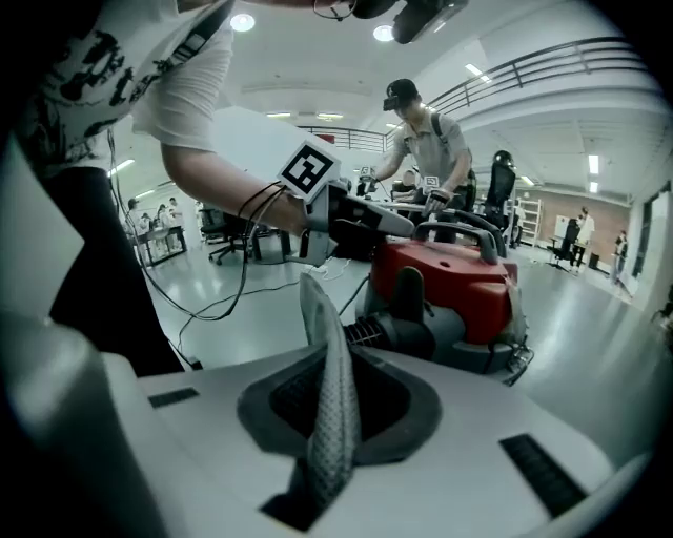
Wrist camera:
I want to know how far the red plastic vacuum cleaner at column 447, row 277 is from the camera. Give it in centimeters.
14.4 centimeters
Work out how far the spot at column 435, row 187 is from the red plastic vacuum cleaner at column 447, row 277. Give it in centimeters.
70.6 centimeters
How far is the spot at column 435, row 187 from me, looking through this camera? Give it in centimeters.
63.3 centimeters
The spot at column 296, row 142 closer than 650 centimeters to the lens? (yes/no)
Yes
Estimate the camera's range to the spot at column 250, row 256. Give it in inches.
72.7 inches
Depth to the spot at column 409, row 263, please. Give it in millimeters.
175 millimeters
